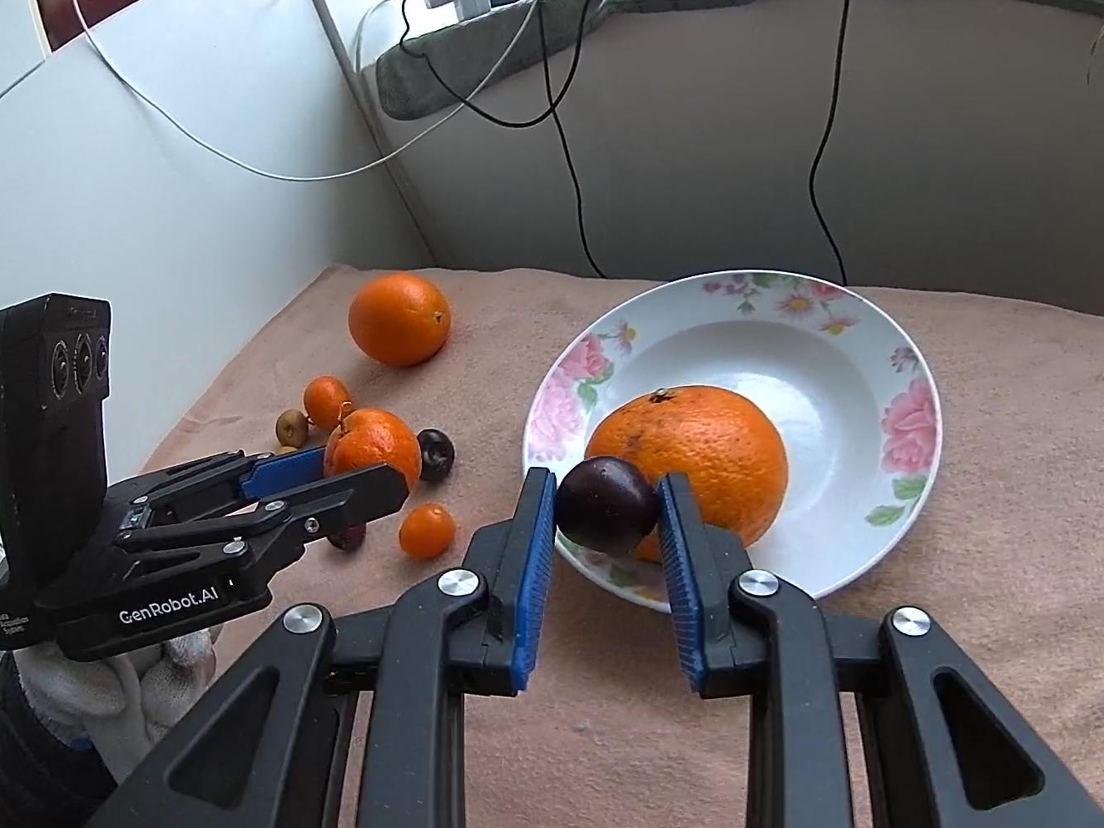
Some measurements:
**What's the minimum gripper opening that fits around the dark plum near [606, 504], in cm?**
2 centimetres

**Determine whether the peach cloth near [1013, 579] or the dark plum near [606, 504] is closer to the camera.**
the dark plum

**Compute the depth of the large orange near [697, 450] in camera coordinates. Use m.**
0.15 metres

